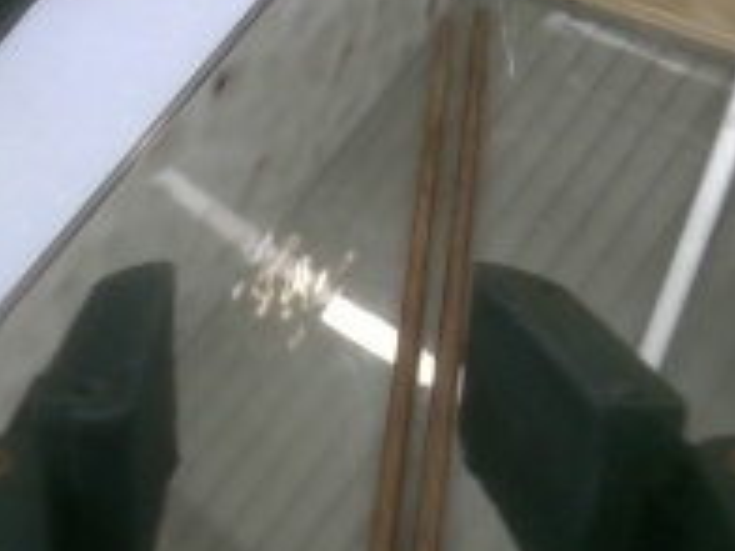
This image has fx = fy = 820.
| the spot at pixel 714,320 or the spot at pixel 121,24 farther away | the spot at pixel 121,24 |
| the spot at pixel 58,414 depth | 6.7 cm |
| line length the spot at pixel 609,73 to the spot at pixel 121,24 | 18.5 cm |
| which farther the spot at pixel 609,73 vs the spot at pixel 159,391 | the spot at pixel 609,73 |
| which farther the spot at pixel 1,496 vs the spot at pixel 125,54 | the spot at pixel 125,54 |
